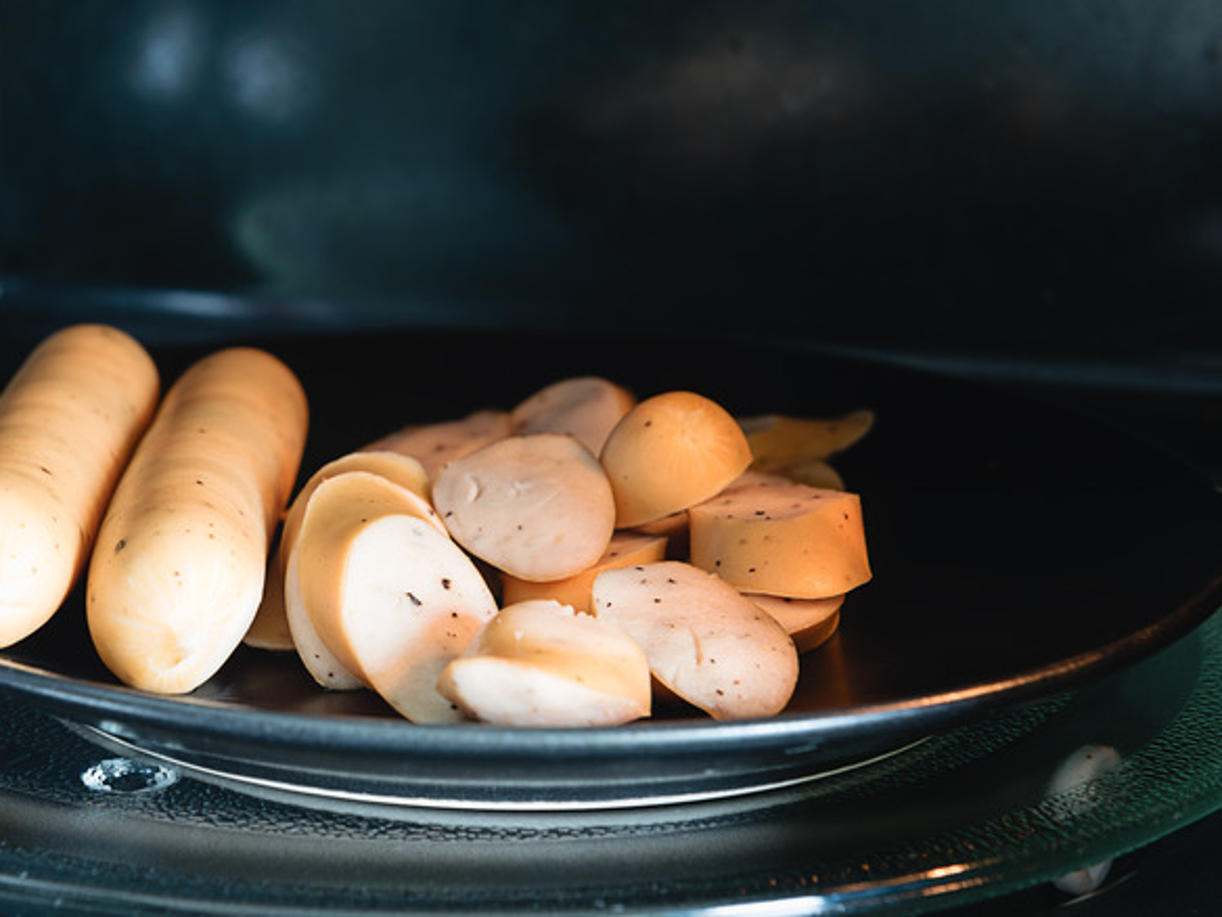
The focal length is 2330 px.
Q: the round sausage slice @ 530,505, width
(in centimeters)
A: 2.9 cm.
